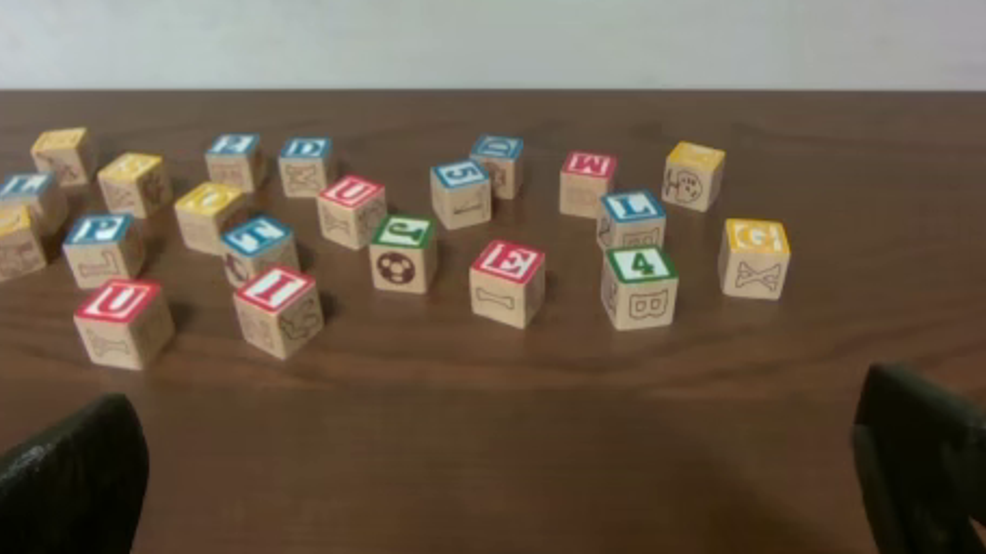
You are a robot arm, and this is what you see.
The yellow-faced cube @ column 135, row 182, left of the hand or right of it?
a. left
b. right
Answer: a. left
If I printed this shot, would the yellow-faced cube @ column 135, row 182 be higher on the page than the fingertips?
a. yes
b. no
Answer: a. yes
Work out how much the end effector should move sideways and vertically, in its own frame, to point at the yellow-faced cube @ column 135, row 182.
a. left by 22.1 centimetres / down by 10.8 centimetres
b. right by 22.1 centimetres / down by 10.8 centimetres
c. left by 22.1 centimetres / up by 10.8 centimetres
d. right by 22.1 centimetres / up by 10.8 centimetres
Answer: a. left by 22.1 centimetres / down by 10.8 centimetres
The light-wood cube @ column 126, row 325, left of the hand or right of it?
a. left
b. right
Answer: a. left
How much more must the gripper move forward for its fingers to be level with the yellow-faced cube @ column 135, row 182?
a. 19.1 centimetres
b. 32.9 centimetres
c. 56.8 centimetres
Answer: b. 32.9 centimetres
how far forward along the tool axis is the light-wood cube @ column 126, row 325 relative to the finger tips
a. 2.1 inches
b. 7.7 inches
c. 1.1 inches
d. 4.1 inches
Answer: b. 7.7 inches
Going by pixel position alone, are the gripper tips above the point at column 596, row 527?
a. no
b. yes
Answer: b. yes
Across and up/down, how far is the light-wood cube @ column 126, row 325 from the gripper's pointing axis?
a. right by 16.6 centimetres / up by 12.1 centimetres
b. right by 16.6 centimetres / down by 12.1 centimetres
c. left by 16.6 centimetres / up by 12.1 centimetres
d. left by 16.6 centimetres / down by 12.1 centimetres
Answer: d. left by 16.6 centimetres / down by 12.1 centimetres
